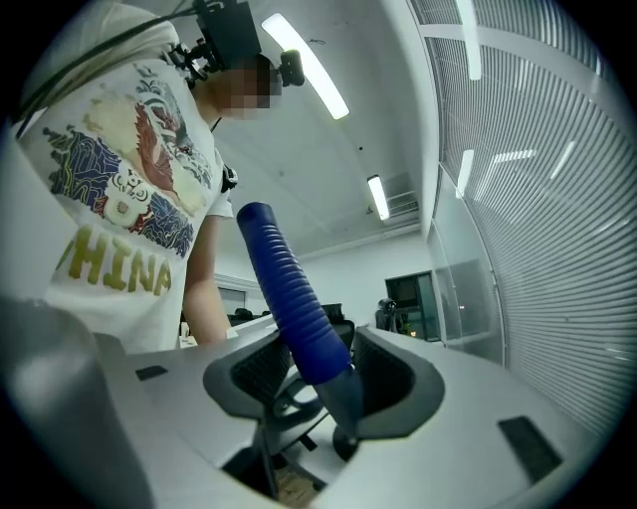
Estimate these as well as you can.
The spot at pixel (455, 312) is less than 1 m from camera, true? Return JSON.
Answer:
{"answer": false}
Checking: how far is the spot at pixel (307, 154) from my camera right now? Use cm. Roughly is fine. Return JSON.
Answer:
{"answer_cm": 255}
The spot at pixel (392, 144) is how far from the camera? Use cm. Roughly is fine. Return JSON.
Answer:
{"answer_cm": 239}
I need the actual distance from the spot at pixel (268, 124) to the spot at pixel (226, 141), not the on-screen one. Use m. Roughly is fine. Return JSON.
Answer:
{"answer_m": 0.83}
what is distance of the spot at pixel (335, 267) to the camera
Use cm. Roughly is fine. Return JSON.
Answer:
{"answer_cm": 470}
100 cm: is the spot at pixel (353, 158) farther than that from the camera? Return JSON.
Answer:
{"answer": true}
